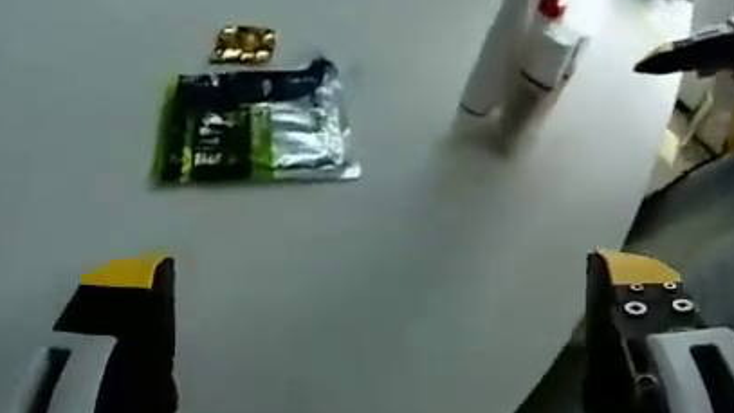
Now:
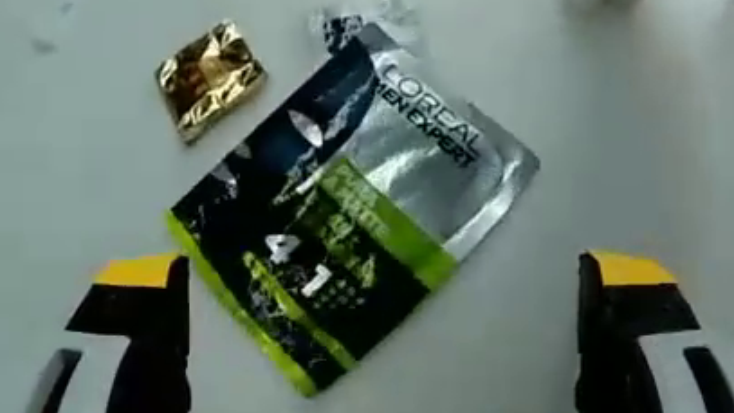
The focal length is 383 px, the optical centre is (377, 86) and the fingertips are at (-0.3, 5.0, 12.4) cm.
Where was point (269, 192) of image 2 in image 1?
[225, 96]
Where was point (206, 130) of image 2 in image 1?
[224, 62]
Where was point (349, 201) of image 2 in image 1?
[254, 122]
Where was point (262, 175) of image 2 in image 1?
[230, 89]
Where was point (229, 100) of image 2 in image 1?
[245, 56]
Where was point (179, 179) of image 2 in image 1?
[193, 69]
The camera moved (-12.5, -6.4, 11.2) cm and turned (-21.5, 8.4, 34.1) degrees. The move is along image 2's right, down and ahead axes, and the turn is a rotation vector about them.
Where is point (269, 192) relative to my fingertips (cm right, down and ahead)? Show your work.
Same point in image 1: (225, 96)
Lens distortion: small
Corrected for the turn = (225, 96) rotated by (21.5, -8.4, -34.1) degrees = (147, 63)
Parallax in y = 63 - 192 = -129 px
Pixels from centre = 63 - 86 = -23 px
Depth = (focal length × move down - pixels from centre × move ahead) / parallax = (383 × (-6.4) - (-23) × 11.2) / (-129) = (-2451.2 - (-257.6)) / (-129) = -2193.6 / (-129) = 17.0 cm
Right of the camera ≈ -5.1 cm
Down from the camera ≈ 5.0 cm
Offset = (right, down, depth) - fingertips = (-5.1, 5.0, 17.0) - (-0.3, 5.0, 12.4) = (-4.8, 0.0, 4.6) cm
Would the fingertips close on that exact spot? no
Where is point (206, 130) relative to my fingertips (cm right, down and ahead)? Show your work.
Same point in image 1: (224, 62)
Lens distortion: small
Corrected for the turn = (224, 62) rotated by (21.5, -8.4, -34.1) degrees = (117, 34)
Parallax in y = 34 - 130 = -96 px
Pixels from centre = 34 - 86 = -52 px
Depth = (focal length × move down - pixels from centre × move ahead) / parallax = (383 × (-6.4) - (-52) × 11.2) / (-96) = (-2451.2 - (-582.4)) / (-96) = -1868.8 / (-96) = 19.5 cm
Right of the camera ≈ -9.4 cm
Down from the camera ≈ 2.4 cm
Offset = (right, down, depth) - fingertips = (-9.4, 2.4, 19.5) - (-0.3, 5.0, 12.4) = (-9.1, -2.6, 7.1) cm
Would the fingertips close on that exact spot? no
